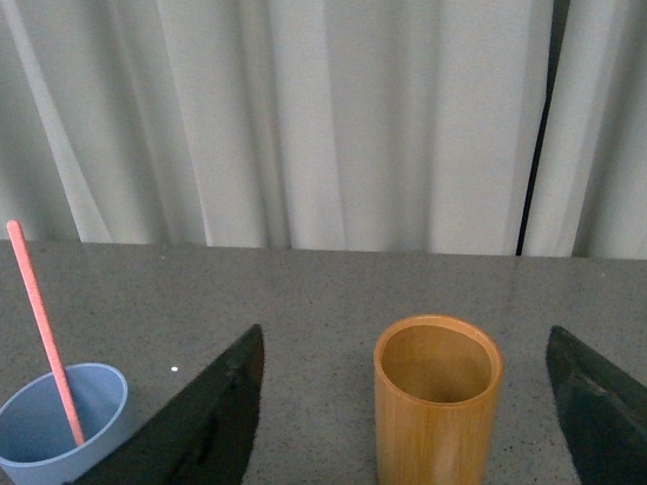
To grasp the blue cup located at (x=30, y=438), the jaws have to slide left.
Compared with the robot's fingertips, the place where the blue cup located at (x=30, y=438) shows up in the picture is lower.
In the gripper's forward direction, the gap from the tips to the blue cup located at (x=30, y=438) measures 13cm.
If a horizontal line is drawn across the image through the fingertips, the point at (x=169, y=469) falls below it.
